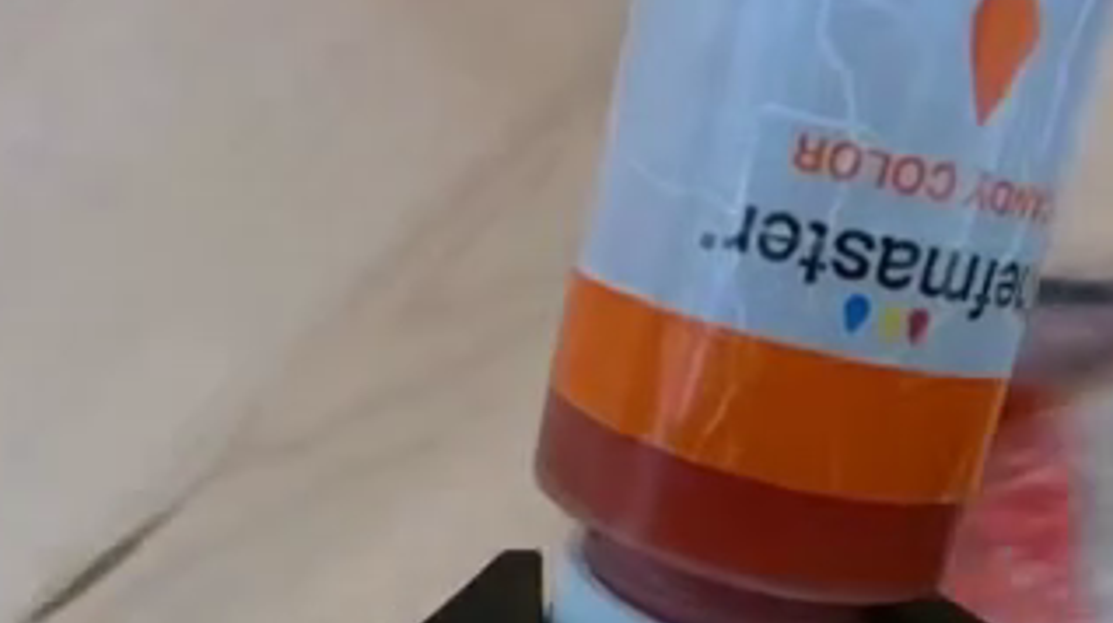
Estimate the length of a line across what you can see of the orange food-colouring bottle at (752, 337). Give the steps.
Physical span ≈ 3.3 cm
Edges: (572, 297), (1002, 393)
Span in pixels = sqrt((1002 - 572)^2 + (393 - 297)^2) = 441 px
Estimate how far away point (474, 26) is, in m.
0.14
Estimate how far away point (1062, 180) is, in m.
0.08
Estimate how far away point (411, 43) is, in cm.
14.3
